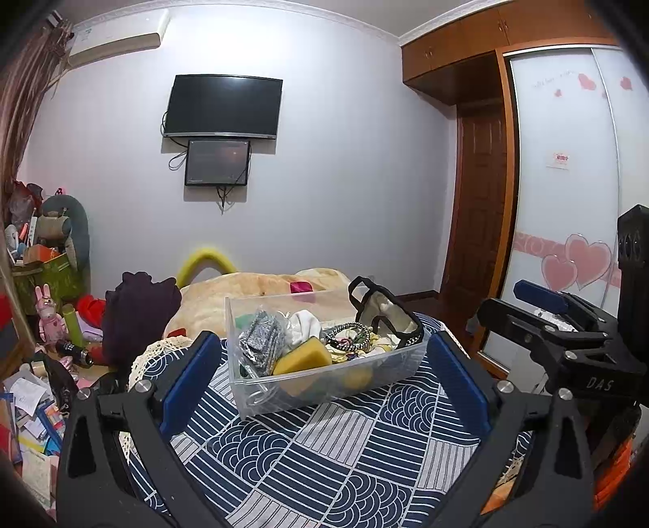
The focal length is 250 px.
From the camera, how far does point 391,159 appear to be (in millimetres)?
1872

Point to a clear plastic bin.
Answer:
[324, 378]

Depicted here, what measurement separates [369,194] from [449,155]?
1097mm

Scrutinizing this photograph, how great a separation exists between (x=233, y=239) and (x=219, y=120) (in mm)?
784

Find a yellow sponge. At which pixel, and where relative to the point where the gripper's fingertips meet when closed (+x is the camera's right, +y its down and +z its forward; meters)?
(302, 357), offset (-0.023, 0.064, 0.119)

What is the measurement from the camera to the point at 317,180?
168.3 cm

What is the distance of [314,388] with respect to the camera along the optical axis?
254 mm

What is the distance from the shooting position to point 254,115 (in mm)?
1328

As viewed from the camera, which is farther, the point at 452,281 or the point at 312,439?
the point at 452,281

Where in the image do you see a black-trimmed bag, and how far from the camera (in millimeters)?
(385, 312), 352 millimeters

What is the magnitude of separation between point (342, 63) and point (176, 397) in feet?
6.998

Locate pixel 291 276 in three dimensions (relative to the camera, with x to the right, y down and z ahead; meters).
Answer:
(-0.131, 0.051, 0.963)

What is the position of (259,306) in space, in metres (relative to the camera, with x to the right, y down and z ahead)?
(-0.101, 0.066, 0.371)

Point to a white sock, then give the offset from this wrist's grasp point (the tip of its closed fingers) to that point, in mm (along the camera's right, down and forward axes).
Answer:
(304, 325), offset (-25, 44, 180)

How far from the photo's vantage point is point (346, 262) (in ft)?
6.433

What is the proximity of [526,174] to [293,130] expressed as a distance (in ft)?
4.894

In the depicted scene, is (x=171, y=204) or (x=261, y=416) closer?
(x=261, y=416)

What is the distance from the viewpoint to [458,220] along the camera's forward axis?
84.72 inches

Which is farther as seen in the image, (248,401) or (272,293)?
(272,293)

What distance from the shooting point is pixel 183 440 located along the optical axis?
7.64 inches

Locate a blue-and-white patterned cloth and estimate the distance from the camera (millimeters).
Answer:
(324,459), 206 millimeters

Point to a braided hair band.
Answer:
(348,333)

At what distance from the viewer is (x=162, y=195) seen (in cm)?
128.2
